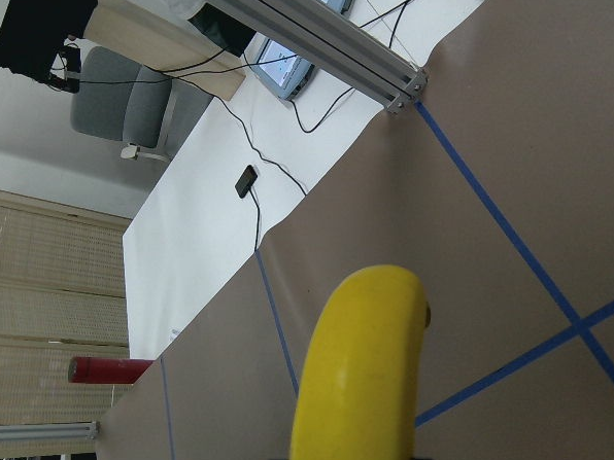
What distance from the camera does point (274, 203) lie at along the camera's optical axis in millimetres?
1055

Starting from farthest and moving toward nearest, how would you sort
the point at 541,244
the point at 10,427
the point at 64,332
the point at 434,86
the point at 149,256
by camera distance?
1. the point at 64,332
2. the point at 149,256
3. the point at 10,427
4. the point at 434,86
5. the point at 541,244

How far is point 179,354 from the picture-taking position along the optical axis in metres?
1.02

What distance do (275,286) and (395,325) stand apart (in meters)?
0.66

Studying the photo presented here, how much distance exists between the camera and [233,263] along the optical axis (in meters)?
1.13

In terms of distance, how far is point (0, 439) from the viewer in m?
1.14

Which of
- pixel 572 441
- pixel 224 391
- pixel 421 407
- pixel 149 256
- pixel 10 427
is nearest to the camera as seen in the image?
pixel 572 441

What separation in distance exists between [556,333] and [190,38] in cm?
108.5

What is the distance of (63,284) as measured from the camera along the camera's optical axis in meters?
2.12

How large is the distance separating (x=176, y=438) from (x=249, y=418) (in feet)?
0.84

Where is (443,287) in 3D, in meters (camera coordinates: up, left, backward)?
(-0.069, -0.163, -0.567)

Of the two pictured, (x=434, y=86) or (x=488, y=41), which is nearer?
(x=488, y=41)

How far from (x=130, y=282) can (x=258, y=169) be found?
0.73m

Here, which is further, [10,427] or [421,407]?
[10,427]

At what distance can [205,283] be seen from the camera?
1213mm

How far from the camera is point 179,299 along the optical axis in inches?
51.03

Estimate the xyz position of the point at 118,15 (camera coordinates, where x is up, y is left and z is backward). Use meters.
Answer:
(0.486, 0.426, -1.072)

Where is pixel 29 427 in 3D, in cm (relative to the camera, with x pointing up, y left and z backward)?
(-49.5, 69.4, -118.8)

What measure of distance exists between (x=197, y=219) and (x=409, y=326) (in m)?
1.21

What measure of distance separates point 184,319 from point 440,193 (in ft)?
2.84

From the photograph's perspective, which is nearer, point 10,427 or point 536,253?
point 536,253

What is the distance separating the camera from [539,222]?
49.7 cm

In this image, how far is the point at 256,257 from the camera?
0.88 metres
